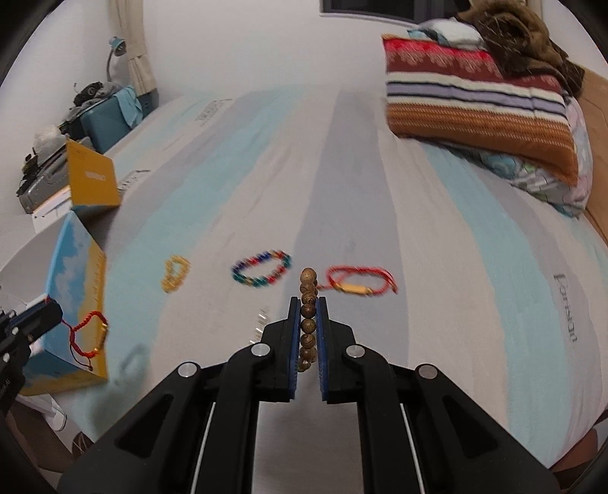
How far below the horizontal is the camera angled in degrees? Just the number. 47
